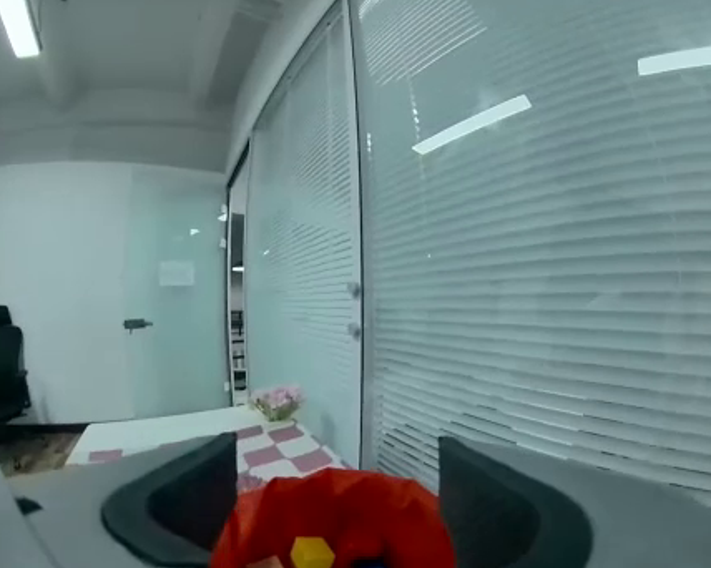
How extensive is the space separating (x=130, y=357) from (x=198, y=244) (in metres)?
1.177

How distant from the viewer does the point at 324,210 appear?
29.68 inches

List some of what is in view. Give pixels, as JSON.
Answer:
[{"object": "yellow block", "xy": [313, 558]}]

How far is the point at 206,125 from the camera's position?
2.159 metres

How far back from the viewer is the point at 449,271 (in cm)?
42.1

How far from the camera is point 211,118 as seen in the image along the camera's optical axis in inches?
86.24

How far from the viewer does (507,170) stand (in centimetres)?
34.4

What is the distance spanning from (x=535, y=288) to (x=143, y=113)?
3237 mm

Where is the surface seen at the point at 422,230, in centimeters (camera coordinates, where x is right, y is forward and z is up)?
(12.6, 46.9, 10.2)

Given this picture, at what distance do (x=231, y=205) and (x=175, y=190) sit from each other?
555 mm

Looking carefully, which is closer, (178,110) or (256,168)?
(256,168)

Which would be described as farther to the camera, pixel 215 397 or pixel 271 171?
pixel 215 397

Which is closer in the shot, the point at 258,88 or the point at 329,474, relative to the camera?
the point at 329,474

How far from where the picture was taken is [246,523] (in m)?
0.116

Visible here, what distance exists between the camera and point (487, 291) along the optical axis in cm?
36.6

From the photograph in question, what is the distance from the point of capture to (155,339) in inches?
67.96

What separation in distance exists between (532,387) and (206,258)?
2.451 meters

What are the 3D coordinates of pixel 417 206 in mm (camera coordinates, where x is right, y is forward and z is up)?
(121, 480, 150)
